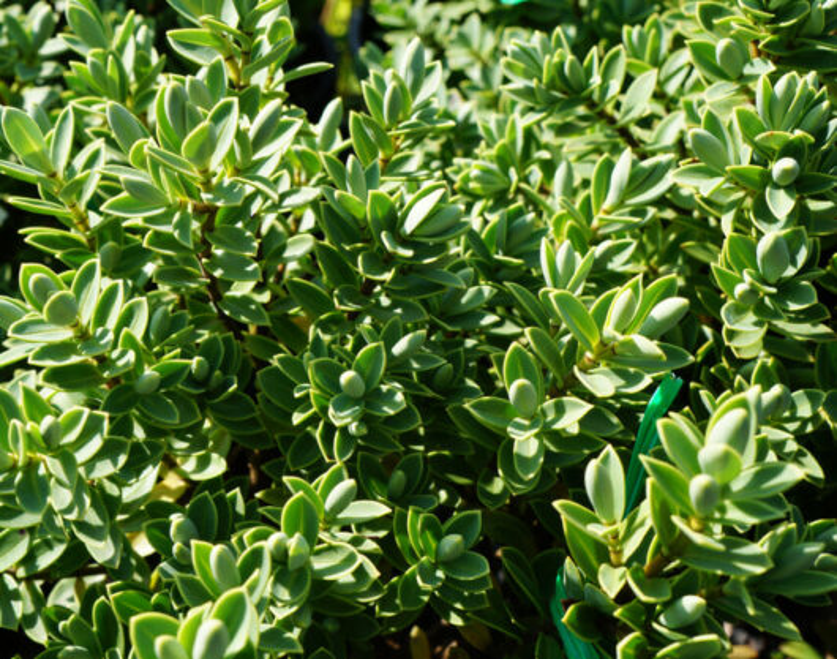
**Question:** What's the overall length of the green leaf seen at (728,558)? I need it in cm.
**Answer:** 2.0 centimetres.

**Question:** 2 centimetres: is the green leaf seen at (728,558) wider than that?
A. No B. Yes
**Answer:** A. No

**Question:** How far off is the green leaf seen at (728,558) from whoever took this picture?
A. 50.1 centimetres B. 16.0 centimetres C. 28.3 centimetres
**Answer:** C. 28.3 centimetres

